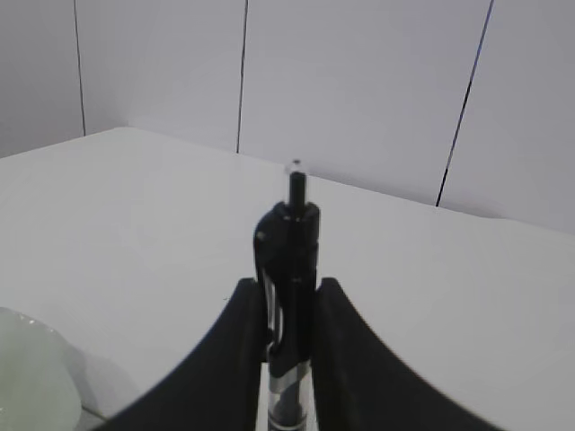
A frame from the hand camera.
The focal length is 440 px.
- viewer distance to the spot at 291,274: 10 centimetres
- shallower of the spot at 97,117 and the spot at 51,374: the spot at 51,374
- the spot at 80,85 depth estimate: 103 centimetres
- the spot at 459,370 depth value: 40 centimetres
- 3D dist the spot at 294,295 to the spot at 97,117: 106 centimetres
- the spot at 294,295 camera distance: 11 centimetres
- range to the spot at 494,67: 65 centimetres
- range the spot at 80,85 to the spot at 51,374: 89 centimetres
